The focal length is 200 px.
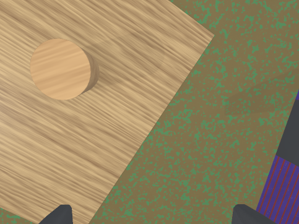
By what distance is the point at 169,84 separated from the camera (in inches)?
9.09

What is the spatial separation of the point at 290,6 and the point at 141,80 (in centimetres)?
17.4

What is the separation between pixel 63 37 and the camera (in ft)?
0.677

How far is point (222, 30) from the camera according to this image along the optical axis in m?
0.231

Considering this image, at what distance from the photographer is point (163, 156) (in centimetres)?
24.7

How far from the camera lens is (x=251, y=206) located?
0.278m

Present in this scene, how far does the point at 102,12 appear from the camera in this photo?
20.8 centimetres

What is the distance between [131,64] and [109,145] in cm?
9.5

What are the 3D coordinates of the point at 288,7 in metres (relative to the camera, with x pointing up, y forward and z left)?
(0.109, 0.236, -0.144)

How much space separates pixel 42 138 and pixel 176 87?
161 millimetres

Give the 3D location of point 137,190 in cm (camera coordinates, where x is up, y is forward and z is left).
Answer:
(-9.8, 25.1, 1.5)

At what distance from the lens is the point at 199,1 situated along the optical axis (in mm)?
222

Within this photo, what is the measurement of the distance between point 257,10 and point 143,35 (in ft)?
0.399

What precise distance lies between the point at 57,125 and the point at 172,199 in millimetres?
169

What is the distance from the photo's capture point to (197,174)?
0.258 m

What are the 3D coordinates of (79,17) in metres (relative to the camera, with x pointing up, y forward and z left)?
(0.094, 0.206, 0.070)

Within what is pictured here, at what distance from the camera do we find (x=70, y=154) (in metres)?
0.229
